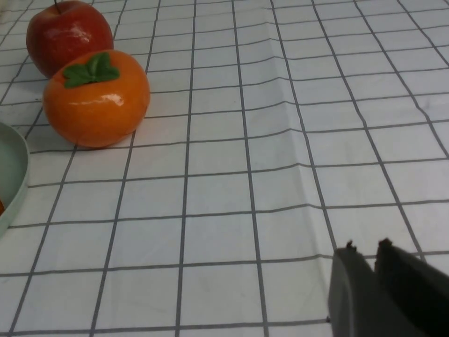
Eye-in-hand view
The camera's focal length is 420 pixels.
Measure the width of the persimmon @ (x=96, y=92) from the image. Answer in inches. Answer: 3.3 inches.
